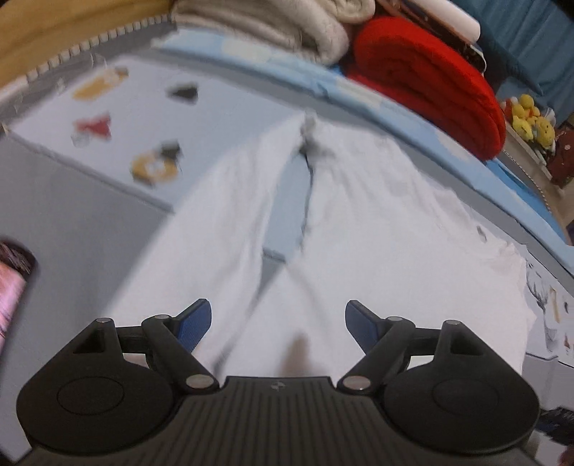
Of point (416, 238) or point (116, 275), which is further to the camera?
point (416, 238)

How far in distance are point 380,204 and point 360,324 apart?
0.263 meters

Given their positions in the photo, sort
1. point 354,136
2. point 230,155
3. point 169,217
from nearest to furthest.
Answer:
point 169,217, point 230,155, point 354,136

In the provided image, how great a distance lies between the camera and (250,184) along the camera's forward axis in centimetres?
31.0

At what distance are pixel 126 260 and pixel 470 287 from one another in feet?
1.505

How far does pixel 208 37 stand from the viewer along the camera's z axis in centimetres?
52.4

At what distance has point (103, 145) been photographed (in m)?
0.275

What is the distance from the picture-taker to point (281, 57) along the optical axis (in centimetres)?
54.7

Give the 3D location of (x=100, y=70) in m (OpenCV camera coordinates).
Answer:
(-0.359, -0.339, 0.364)

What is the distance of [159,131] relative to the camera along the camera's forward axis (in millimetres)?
315

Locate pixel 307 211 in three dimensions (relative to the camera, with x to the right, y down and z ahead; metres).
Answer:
(0.033, -0.033, 0.314)

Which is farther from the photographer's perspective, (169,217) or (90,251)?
(169,217)

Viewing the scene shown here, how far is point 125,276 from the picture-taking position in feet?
0.684

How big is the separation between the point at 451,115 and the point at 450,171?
222mm

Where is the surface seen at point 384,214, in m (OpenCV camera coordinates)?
(0.142, -0.033, 0.341)

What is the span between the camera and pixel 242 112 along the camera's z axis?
0.391m

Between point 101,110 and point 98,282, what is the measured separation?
284 mm

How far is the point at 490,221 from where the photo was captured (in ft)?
1.619

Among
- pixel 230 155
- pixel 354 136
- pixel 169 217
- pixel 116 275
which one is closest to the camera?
pixel 116 275

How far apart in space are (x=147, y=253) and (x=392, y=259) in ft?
0.877

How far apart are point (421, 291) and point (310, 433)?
29.7 centimetres

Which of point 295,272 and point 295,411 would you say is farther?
point 295,272

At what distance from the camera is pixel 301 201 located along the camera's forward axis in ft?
1.055
